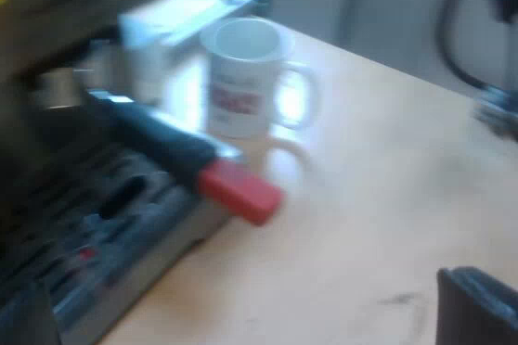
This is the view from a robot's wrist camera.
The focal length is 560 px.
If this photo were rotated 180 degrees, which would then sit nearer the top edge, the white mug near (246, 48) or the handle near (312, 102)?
the handle
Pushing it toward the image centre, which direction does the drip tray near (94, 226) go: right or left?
right
